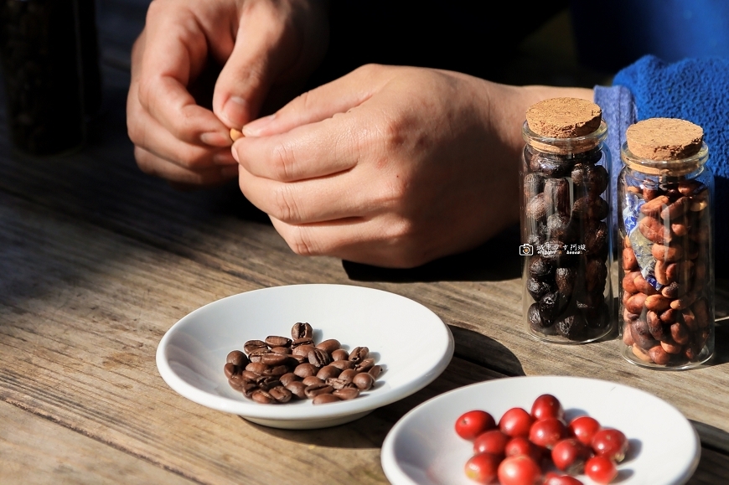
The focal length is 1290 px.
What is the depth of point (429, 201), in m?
0.58
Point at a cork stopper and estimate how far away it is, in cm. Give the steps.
Location: (664, 139)
Opposite edges: (626, 139), (703, 138)
Size in the image = sqrt((703 - 626)**2 + (139 - 138)**2) = 77 px
Actual size ~ 2.9 cm
Depth = focal length * actual size / size in the image = 1290 * 2.9 / 77 = 48.6 cm
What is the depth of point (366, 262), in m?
0.60
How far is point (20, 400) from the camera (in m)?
0.51
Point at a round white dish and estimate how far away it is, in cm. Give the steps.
Location: (328, 320)
Opposite edges: (157, 355), (451, 340)
Size in the image = sqrt((451 - 157)**2 + (355 - 340)**2) = 294 px
Actual size ~ 12.0 cm
Depth = focal length * actual size / size in the image = 1290 * 12.0 / 294 = 52.7 cm
